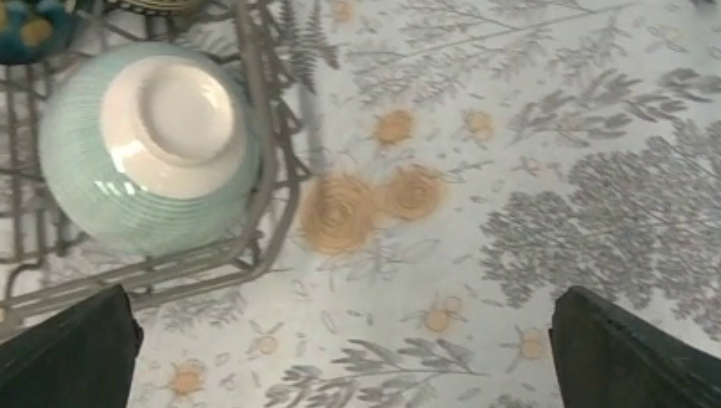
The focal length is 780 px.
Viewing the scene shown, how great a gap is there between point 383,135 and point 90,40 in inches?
7.99

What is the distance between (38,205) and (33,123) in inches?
2.19

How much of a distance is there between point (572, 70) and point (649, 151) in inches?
2.29

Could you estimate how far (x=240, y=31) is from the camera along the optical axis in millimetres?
446

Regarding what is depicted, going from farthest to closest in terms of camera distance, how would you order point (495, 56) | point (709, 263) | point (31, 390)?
point (495, 56), point (709, 263), point (31, 390)

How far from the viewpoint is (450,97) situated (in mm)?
419

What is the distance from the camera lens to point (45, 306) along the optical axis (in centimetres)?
42.6

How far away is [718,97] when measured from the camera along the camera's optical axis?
0.385 meters

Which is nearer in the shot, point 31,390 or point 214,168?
point 31,390

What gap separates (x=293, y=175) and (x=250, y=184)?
0.024 metres

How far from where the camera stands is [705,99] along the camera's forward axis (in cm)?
38.6

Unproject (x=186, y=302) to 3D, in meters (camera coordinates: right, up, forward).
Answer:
(-0.095, -0.054, 0.423)

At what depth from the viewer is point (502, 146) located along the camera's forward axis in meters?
0.404

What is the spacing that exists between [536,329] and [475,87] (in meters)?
0.132

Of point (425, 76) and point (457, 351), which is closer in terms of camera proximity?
point (457, 351)

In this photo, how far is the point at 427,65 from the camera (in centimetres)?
42.7

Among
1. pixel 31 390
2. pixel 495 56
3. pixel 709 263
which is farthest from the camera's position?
pixel 495 56

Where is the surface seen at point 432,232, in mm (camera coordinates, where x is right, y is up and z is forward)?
(37, -15, 400)

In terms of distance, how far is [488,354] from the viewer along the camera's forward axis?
14.82 inches

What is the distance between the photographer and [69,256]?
0.446 meters

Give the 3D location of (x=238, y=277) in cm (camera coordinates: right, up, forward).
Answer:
(-6.5, -3.9, 41.0)

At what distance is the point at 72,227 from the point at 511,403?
0.265 metres

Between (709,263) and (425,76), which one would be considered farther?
(425,76)
